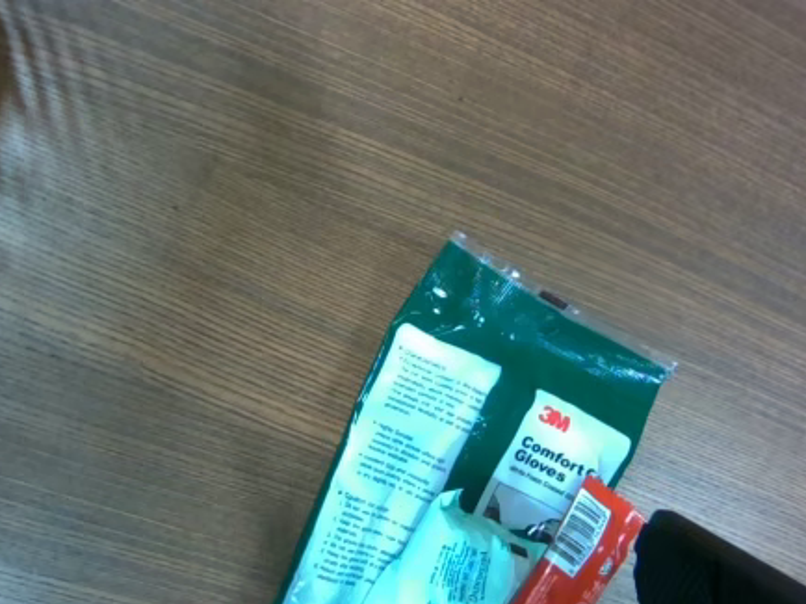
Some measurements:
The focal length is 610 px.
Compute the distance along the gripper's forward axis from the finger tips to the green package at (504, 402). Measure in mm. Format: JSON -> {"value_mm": 160}
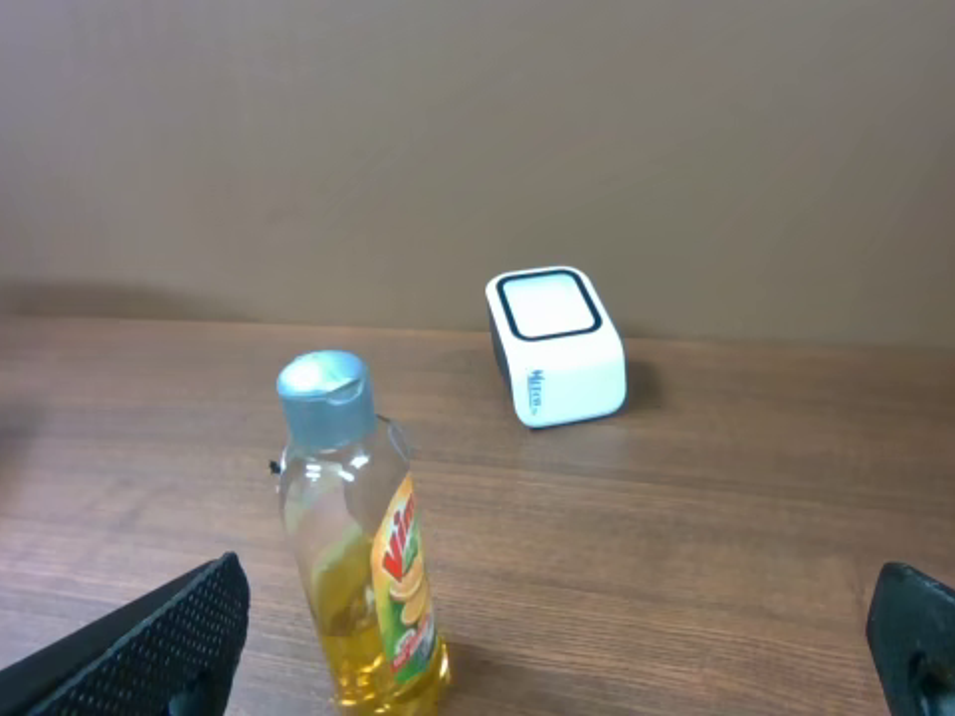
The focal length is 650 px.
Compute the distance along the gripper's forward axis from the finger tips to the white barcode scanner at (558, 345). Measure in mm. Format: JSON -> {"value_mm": 371}
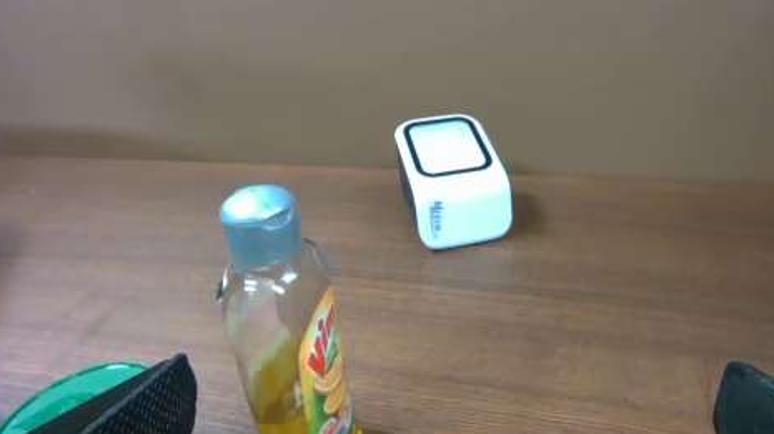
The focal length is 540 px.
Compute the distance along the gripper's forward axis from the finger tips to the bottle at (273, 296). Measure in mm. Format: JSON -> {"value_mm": 114}
